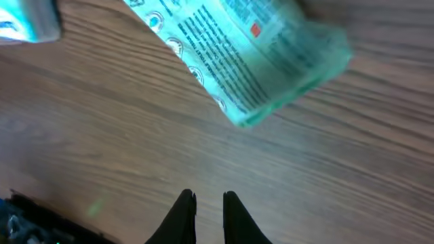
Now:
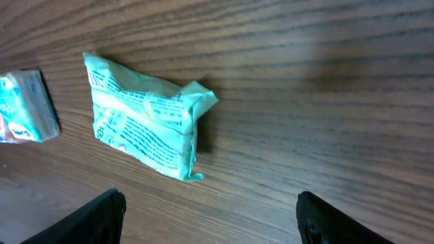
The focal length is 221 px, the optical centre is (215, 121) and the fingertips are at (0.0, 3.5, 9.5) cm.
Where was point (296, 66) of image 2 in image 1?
out of view
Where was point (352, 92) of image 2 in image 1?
out of view
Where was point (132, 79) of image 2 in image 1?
out of view
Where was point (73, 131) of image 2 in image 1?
[83, 35]
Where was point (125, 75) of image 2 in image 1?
out of view
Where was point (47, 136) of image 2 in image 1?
[44, 36]
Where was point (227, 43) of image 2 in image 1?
out of view
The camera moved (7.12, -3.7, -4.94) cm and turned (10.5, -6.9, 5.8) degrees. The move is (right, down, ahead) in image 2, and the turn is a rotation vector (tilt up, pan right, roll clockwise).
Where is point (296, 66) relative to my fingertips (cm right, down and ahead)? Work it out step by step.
In image 1: out of view, so can't triangulate
Estimated depth ~ 12.8 cm
Right of the camera = (x - centre x) * depth / focal length = (296 - 215) * 12.8 / 221 = 4.7 cm
Down from the camera = (y - centre y) * depth / focal length = (66 - 121) * 12.8 / 221 = -3.2 cm
Offset = (right, down, depth) - fingertips = (4.7, -3.2, 12.8) - (0.0, 3.5, 9.5) = (4.7, -6.7, 3.3) cm
Between the fingers? no
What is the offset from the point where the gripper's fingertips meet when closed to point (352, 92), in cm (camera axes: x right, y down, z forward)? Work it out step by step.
In image 1: out of view, so can't triangulate
Estimated depth ~ 12.1 cm
Right of the camera = (x - centre x) * depth / focal length = (352 - 215) * 12.1 / 221 = 7.5 cm
Down from the camera = (y - centre y) * depth / focal length = (92 - 121) * 12.1 / 221 = -1.6 cm
Offset = (right, down, depth) - fingertips = (7.5, -1.6, 12.1) - (0.0, 3.5, 9.5) = (7.5, -5.1, 2.6) cm
Between the fingers? no
